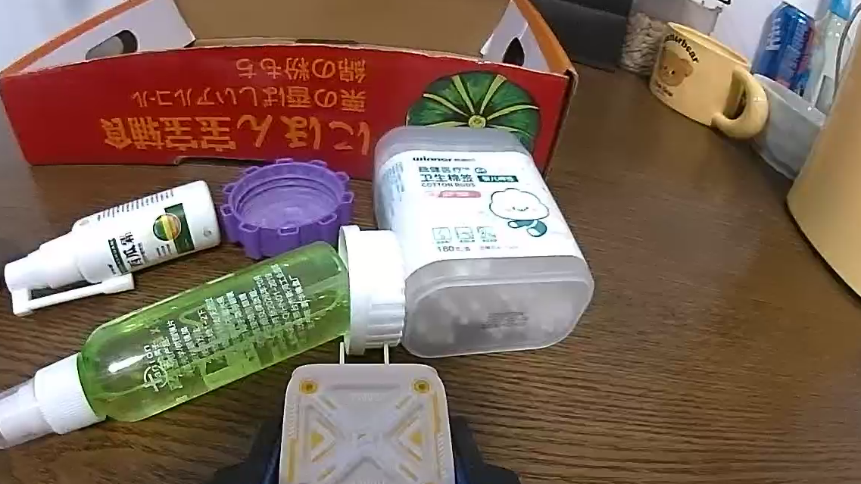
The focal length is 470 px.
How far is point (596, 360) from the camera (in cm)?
15.7
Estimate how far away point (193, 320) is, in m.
0.126
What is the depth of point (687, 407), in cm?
14.2
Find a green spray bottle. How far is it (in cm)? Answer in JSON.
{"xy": [159, 357], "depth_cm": 12.1}
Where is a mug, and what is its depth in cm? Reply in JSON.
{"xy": [702, 76], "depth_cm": 29.9}
